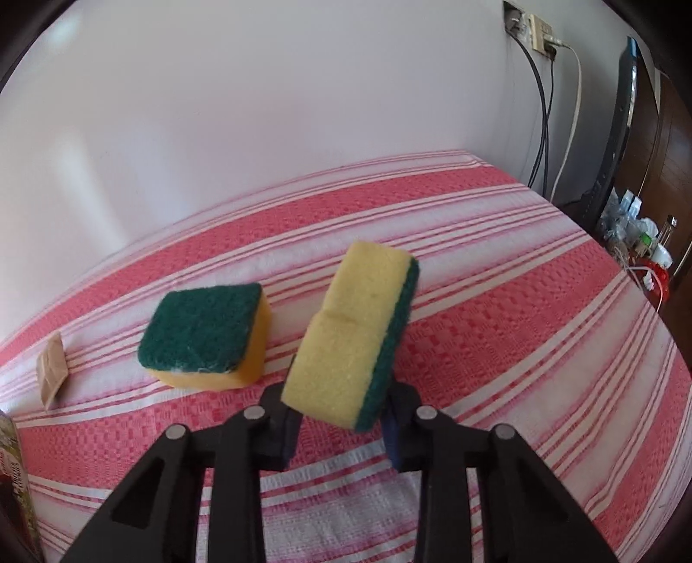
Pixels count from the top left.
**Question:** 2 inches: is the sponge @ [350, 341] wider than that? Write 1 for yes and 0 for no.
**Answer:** 0

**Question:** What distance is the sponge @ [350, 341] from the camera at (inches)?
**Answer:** Around 2.9 inches.

